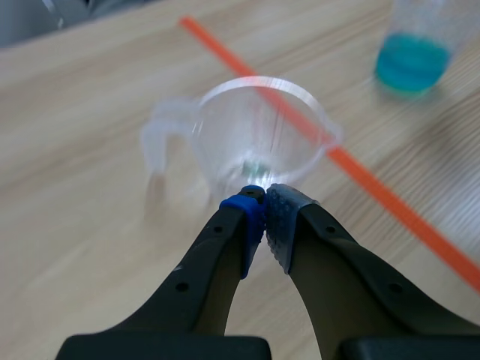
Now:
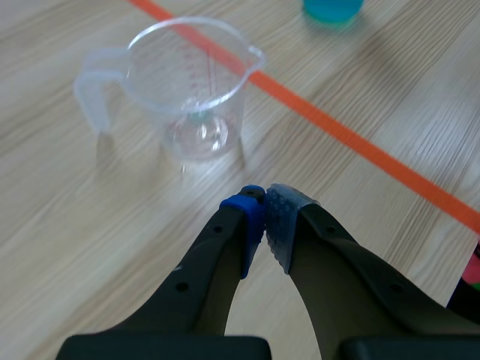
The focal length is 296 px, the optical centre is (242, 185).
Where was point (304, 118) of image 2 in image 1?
[364, 191]
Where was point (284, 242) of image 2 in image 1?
on the gripper
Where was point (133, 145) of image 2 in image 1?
[184, 190]
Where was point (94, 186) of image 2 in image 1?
[139, 227]
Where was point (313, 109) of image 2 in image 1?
[376, 182]
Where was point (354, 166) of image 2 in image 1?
[416, 254]
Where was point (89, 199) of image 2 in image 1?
[131, 241]
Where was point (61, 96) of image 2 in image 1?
[123, 127]
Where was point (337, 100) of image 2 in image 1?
[403, 176]
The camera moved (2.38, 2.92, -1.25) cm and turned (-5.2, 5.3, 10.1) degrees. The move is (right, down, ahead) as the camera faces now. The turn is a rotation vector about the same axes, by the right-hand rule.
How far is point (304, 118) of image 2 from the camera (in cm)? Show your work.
In image 1: (364, 191)
Lens distortion: small
With the camera's turn undone = (364, 191) rotated by (5.2, -5.3, -10.1) degrees = (331, 146)
Shift in y = 146 − 118 = 28 px
Pixels from centre = 146 − 185 = -39 px
Depth = (focal length × move down − pixels from centre × move ahead) ÷ shift = (296 × 2.92 − (-39) × (-1.25)) ÷ 28 = (864.32 − 48.75) ÷ 28 = 815.57 ÷ 28 = 29.1 cm
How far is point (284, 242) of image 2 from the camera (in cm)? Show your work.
In image 1: it moves with the camera, so can't triangulate
Estimated depth ≈ 10.9 cm
